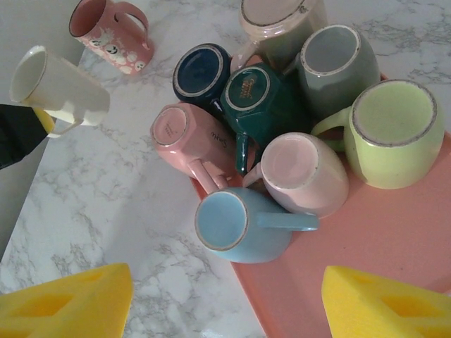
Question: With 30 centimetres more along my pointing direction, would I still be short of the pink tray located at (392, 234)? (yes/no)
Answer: no

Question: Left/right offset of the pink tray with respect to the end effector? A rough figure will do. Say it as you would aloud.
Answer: right by seventeen centimetres

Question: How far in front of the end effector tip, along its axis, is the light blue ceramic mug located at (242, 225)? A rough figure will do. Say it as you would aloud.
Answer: thirteen centimetres

